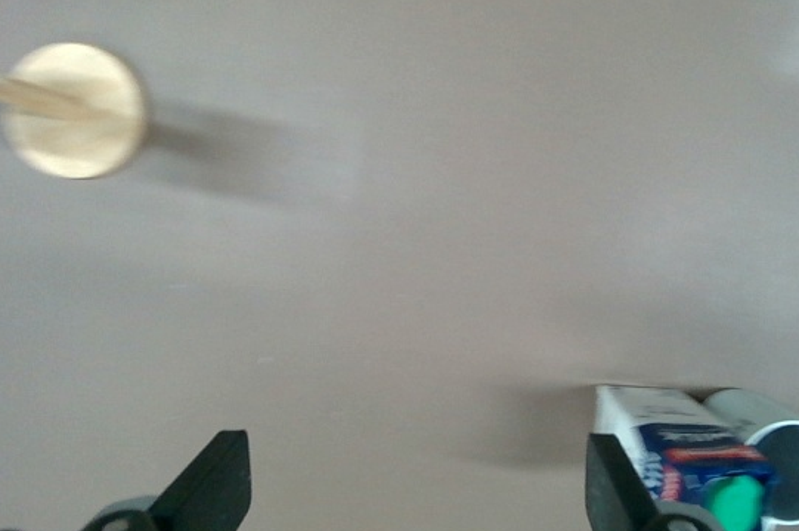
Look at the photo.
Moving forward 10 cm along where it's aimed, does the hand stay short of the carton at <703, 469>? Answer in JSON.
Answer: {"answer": true}
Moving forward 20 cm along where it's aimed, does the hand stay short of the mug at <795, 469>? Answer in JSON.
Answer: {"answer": true}
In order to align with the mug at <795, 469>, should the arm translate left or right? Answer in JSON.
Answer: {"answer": "right"}
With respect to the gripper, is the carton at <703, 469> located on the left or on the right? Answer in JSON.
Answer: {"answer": "right"}
